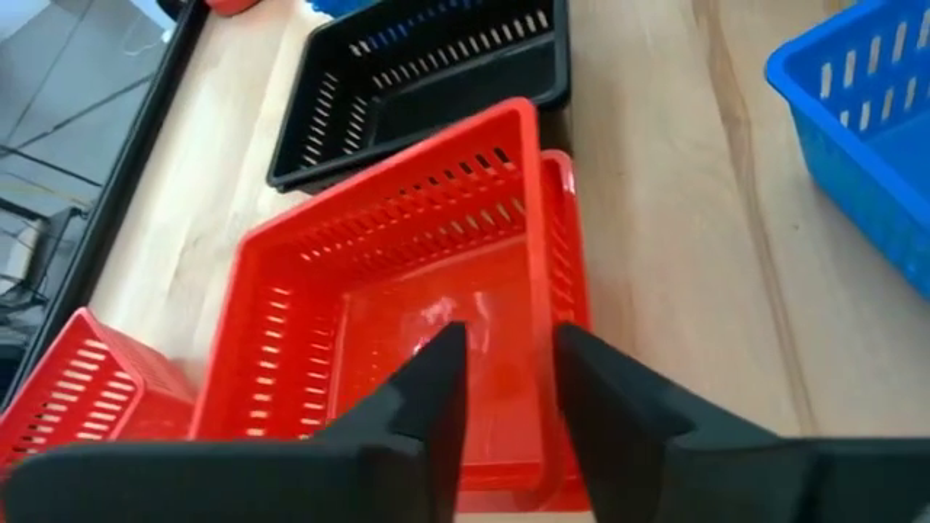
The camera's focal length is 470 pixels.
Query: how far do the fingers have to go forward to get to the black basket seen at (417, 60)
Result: around 0.212 m
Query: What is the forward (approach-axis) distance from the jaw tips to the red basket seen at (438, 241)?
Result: around 0.091 m
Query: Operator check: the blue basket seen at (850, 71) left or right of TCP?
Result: right
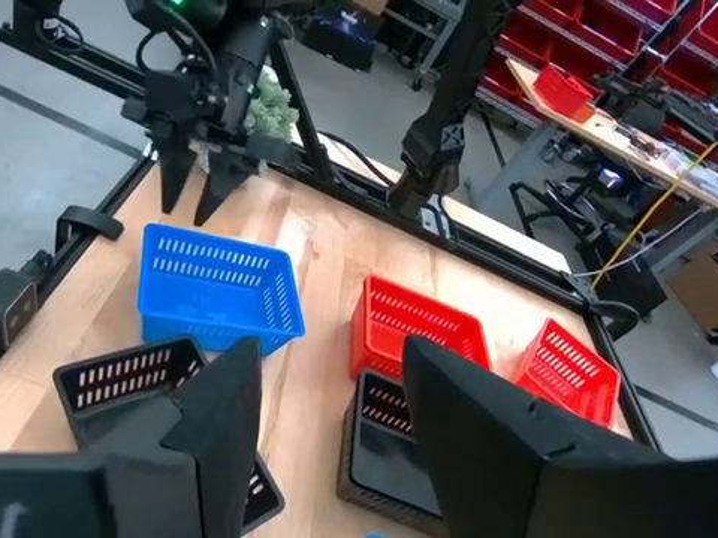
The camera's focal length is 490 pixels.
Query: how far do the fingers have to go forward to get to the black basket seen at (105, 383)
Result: around 0.222 m
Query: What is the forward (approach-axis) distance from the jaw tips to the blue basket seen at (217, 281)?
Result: around 0.390 m
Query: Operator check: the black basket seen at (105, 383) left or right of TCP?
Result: left
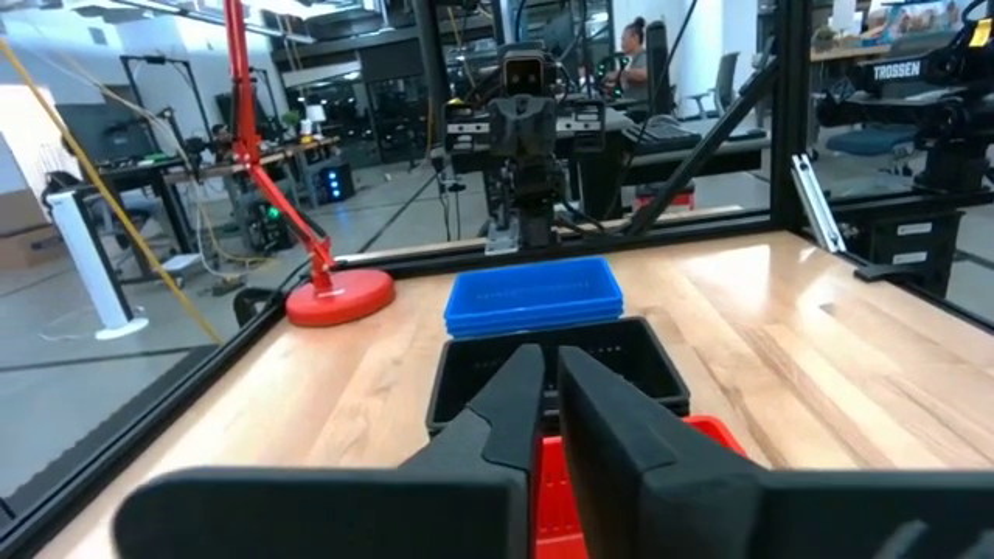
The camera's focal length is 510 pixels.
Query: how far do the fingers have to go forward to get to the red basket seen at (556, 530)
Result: around 0.106 m
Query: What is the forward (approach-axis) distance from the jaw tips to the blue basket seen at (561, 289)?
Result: around 0.394 m
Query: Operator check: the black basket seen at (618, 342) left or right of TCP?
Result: right
